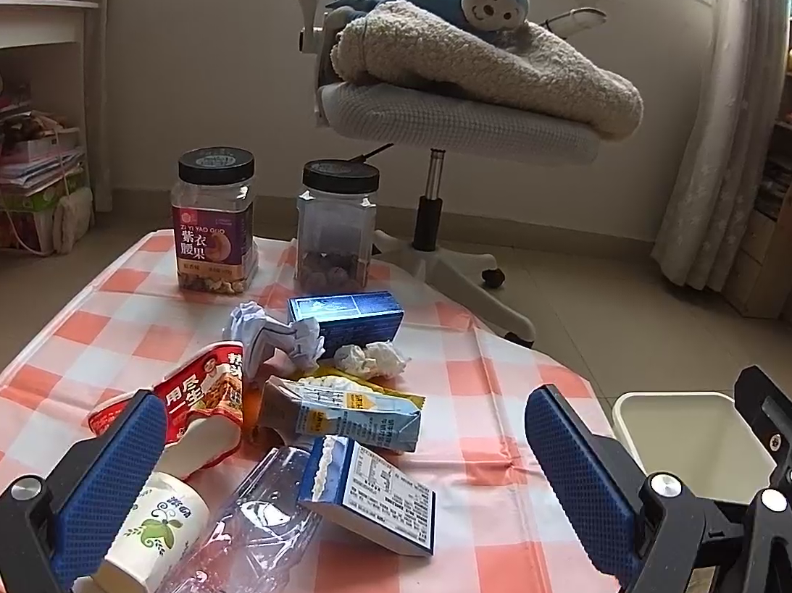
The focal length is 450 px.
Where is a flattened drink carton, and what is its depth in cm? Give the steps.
Pixel: (348, 414)
Endpoints: (262, 406), (420, 423)
Size in pixels = sqrt((420 - 262)^2 + (423 - 406)^2) = 159 px
True size: about 11.5 cm
Distance = focal length * true size / size in pixels = 450 * 11.5 / 159 = 32.5 cm
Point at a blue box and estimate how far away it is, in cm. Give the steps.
Pixel: (348, 316)
Endpoints: (344, 294), (348, 345)
Size in pixels = sqrt((348 - 344)^2 + (345 - 294)^2) = 51 px
True size: about 5.2 cm
Distance = focal length * true size / size in pixels = 450 * 5.2 / 51 = 45.9 cm
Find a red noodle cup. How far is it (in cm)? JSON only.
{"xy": [196, 407], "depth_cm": 30.9}
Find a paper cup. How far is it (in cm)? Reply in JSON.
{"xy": [152, 537], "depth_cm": 19.4}
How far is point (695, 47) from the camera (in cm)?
109.5
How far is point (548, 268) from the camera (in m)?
1.329
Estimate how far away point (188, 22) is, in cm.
116.1
